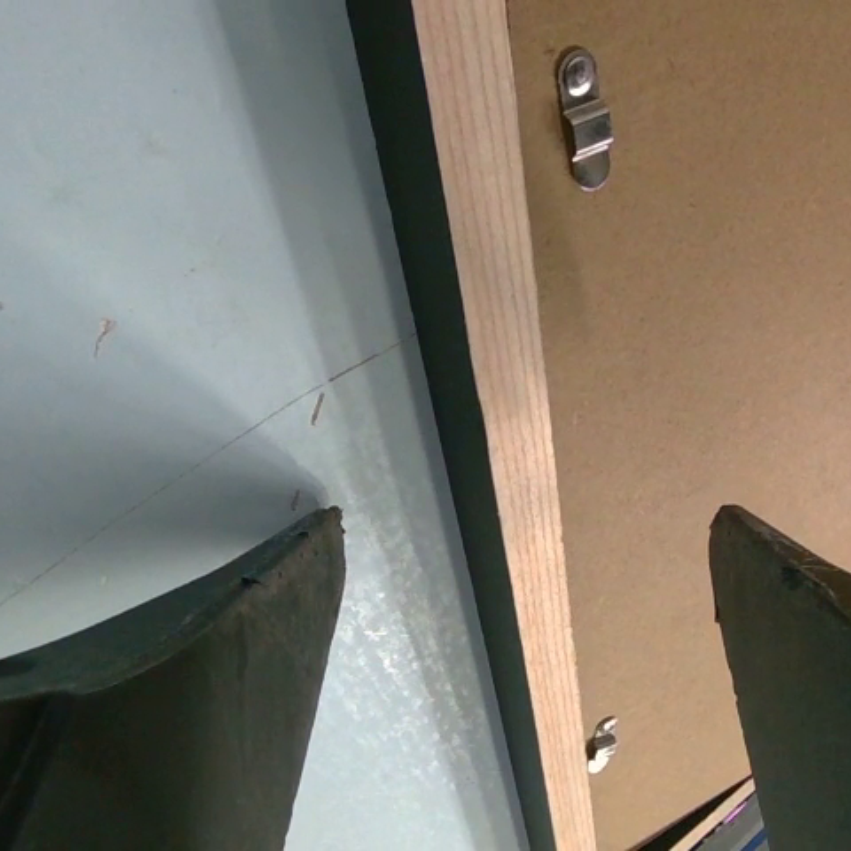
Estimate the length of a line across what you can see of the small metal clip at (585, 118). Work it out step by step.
Real size ~ 2.4 cm
Edge pixels: (574, 48), (597, 186)
Size in pixels = sqrt((597 - 574)**2 + (186 - 48)**2) = 140 px
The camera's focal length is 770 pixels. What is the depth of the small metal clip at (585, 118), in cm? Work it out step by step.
Distance from the camera = focal length * real size / size in pixels = 770 * 2.4 / 140 = 13.2 cm
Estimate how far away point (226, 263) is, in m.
0.12
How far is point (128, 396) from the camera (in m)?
0.12
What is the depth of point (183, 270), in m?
0.11
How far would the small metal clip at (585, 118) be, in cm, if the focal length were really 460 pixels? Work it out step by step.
Distance from the camera = focal length * real size / size in pixels = 460 * 2.4 / 140 = 7.9 cm
